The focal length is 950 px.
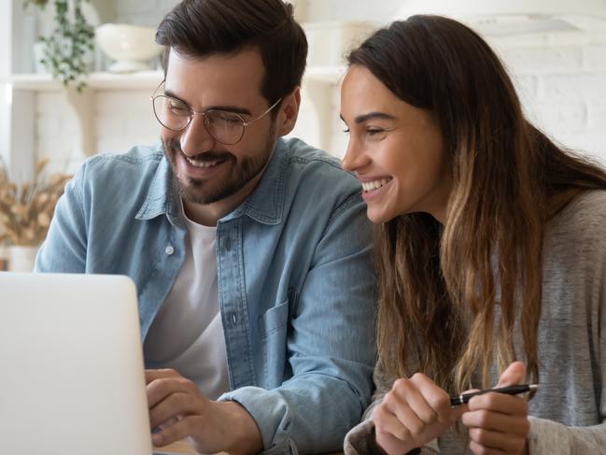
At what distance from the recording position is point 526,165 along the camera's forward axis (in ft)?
4.00

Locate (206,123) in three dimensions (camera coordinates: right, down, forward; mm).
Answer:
(-143, -154, 1415)

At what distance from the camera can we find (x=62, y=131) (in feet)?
9.83

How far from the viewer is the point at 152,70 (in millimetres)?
2705

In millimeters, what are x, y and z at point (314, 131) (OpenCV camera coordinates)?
(30, -258, 2559)

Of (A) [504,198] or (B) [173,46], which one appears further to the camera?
(B) [173,46]

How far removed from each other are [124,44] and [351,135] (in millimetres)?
1548

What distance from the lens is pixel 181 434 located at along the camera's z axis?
106cm

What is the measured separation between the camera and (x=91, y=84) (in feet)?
9.26

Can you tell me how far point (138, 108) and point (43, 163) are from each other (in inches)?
12.8

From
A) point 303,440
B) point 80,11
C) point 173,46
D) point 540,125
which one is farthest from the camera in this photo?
point 80,11

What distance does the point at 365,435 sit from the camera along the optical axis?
3.69ft

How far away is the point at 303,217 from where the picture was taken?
4.68ft

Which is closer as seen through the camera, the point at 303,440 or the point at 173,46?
the point at 303,440

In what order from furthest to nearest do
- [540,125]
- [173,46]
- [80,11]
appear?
1. [80,11]
2. [540,125]
3. [173,46]

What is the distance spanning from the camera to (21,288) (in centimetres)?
75

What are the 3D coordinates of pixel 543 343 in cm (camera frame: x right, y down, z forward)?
(30, 15, 120)

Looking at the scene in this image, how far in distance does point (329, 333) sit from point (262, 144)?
0.35 metres

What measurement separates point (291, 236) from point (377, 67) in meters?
0.31

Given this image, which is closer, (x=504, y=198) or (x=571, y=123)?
(x=504, y=198)

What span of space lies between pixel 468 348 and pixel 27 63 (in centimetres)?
217

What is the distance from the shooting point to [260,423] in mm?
1139
